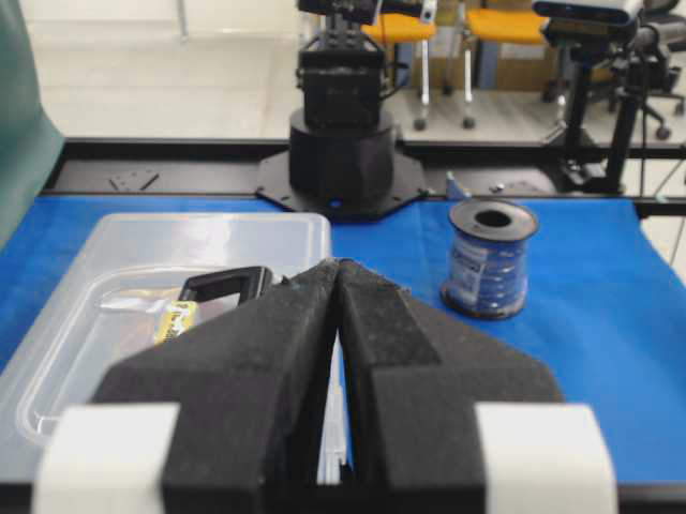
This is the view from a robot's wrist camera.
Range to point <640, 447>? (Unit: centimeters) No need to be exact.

I'd say 9 cm.

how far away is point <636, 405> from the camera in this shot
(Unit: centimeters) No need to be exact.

The depth is 9 cm.

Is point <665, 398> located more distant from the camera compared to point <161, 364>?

Yes.

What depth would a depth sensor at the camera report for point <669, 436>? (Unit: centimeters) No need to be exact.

Roughly 9 cm from the viewpoint.

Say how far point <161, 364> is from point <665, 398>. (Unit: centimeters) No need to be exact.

Around 6 cm.

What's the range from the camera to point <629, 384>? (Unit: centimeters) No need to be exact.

I'd say 9 cm.

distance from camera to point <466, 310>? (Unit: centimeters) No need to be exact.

It's 56 cm away.

